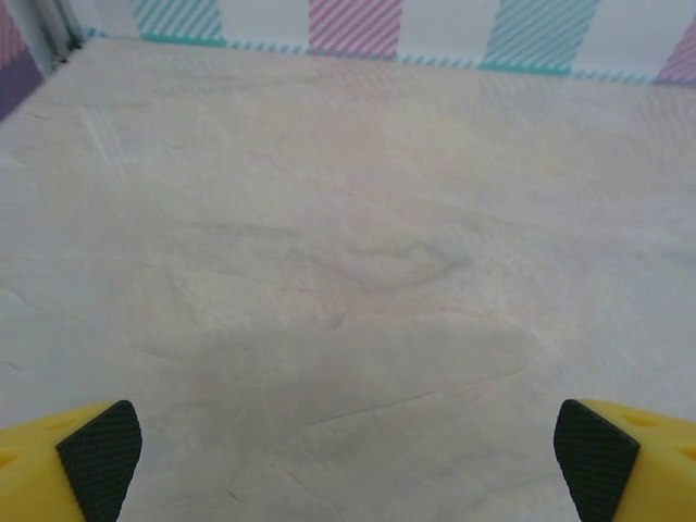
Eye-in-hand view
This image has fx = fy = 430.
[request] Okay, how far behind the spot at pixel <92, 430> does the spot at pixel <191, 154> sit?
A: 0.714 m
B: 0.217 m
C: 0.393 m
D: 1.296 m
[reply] B
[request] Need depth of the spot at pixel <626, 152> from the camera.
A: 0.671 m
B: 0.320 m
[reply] B
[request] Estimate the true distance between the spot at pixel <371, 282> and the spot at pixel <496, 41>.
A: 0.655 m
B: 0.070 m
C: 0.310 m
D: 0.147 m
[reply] C
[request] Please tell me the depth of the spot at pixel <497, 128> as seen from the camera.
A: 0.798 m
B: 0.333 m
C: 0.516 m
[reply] B
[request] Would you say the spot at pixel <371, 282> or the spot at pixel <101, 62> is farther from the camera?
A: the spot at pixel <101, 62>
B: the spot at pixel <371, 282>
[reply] A
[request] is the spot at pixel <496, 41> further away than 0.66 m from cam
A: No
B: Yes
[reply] A
